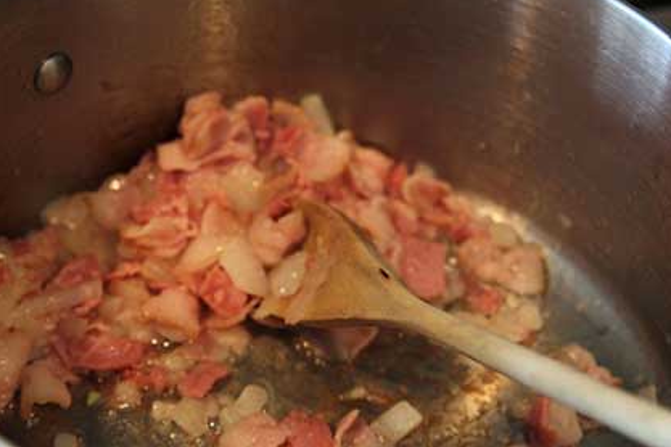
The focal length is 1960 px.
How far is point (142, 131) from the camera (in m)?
0.569
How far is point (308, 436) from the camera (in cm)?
50.9
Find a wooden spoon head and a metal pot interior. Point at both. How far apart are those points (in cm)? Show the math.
Wooden spoon head: at (341, 278), depth ≈ 51.8 cm
Metal pot interior: at (391, 84), depth ≈ 57.1 cm
Gap across the image ≈ 5.7 cm
Depth gap = 57.1 - 51.8 = 5.3 cm
Distance = √(gap across the image² + depth gap²) = √(5.7² + 5.3²) = 7.8 cm
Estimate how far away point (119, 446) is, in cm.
51.4
